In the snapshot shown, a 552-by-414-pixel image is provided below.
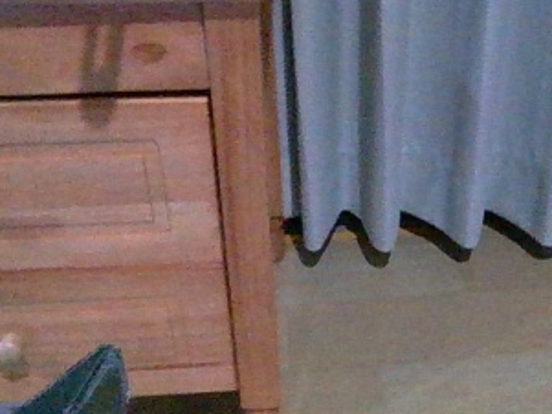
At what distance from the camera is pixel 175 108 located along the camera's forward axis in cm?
53.4

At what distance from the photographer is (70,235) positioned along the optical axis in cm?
59.0

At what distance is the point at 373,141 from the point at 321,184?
8.2 cm

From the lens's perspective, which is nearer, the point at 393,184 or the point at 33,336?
the point at 33,336

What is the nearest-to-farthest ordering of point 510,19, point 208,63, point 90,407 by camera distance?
point 90,407, point 208,63, point 510,19

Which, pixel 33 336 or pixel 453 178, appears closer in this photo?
pixel 33 336

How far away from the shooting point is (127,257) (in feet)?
1.968

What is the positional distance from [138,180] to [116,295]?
112 millimetres

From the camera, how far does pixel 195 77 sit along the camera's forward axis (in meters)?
0.523

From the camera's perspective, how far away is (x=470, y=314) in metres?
0.938

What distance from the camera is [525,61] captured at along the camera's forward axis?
87.3 centimetres

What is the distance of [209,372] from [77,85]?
0.286 meters

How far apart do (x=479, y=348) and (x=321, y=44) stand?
41.6 centimetres

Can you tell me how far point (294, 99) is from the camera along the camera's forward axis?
34.80 inches

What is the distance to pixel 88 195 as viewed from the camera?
571 mm

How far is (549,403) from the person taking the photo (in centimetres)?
79.8

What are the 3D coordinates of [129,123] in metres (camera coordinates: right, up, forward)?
(-0.104, 0.060, 0.542)

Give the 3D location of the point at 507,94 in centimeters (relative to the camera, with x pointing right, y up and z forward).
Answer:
(29.0, 14.2, 89.2)

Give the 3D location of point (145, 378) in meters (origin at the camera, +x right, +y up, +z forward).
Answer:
(-0.115, -0.153, 0.669)

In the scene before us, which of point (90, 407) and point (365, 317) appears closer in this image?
point (90, 407)

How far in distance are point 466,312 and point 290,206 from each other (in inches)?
10.68

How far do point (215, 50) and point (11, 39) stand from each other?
5.32 inches

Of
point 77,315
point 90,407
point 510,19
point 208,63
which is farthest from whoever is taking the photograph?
point 510,19
